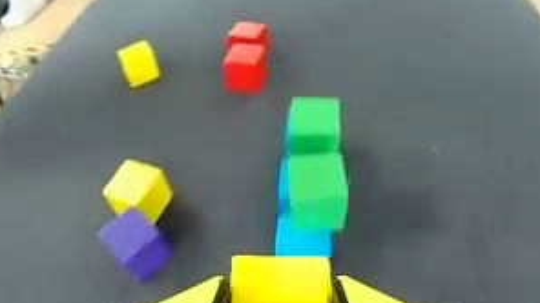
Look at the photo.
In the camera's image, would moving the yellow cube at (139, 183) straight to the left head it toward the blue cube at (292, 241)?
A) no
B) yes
A) no

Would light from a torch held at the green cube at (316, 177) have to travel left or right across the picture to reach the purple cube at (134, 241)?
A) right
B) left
B) left

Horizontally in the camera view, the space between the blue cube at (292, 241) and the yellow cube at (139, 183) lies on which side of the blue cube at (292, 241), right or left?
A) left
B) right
A) left

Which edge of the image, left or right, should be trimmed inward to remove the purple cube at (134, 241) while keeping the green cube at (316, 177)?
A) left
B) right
A) left

